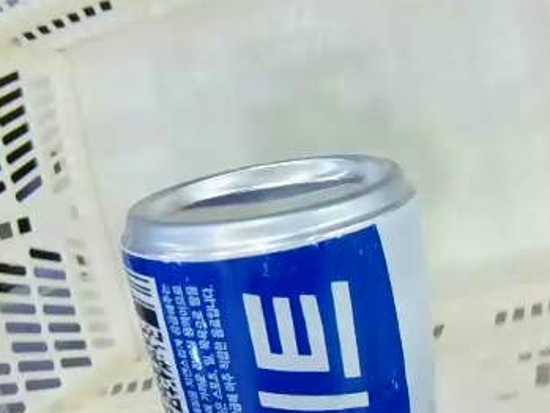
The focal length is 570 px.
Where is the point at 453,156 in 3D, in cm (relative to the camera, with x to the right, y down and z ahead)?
(11.7, -3.4, 36.1)

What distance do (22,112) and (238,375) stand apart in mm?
310

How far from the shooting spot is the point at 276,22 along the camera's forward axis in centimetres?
36.7

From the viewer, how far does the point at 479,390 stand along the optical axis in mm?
244

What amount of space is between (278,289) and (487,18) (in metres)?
0.324

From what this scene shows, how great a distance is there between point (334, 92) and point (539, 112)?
138 mm

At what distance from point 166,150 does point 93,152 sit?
56 millimetres

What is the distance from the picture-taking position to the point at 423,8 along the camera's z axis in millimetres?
352

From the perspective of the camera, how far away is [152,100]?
1.263ft

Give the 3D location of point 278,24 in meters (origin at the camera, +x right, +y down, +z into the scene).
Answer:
(0.001, -0.122, 0.367)

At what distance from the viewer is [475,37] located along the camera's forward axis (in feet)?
1.145

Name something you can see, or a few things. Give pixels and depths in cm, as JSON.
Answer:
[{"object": "blue drink can", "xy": [286, 366], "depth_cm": 9.1}, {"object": "basket floor", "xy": [386, 81], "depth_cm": 36.2}]

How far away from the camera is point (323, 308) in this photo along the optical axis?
0.292ft

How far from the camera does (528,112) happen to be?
348 mm

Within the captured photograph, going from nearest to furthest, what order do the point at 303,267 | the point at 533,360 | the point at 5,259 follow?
the point at 303,267 < the point at 533,360 < the point at 5,259

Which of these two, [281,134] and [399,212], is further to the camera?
[281,134]

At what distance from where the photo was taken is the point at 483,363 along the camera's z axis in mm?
270

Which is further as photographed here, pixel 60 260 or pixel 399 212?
pixel 60 260
